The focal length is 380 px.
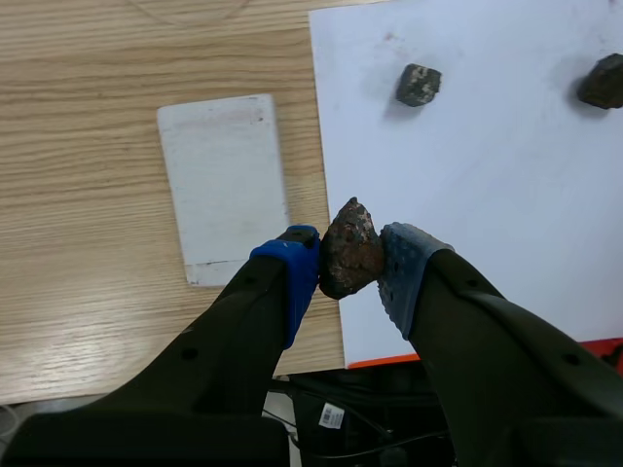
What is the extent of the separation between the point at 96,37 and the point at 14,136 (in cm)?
7.1

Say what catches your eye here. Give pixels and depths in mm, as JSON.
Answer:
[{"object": "white paper", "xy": [487, 165], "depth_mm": 216}, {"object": "white streak plate", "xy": [224, 185], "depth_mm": 200}, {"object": "rusty brown mineral", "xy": [350, 249], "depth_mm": 120}]

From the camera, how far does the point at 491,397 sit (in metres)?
0.082

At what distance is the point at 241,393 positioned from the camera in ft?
0.280

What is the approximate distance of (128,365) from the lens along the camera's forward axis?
9.31 inches

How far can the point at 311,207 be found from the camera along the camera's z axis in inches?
8.59

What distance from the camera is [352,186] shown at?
0.216m

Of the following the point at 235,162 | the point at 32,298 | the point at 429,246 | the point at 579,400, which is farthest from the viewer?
the point at 32,298

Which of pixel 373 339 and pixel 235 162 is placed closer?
pixel 235 162

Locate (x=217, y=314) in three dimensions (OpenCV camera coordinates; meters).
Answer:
(-0.021, 0.016, 0.085)

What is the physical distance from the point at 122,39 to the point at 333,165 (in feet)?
0.423

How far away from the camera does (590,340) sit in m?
0.240

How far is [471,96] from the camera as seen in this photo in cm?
20.8

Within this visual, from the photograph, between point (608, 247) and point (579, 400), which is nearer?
point (579, 400)

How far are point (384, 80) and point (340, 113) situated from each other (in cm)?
2.9

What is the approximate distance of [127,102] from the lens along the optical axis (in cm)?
20.5

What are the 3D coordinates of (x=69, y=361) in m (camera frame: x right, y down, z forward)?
(-0.152, 0.075, 0.235)

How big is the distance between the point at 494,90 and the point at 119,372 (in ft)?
0.908
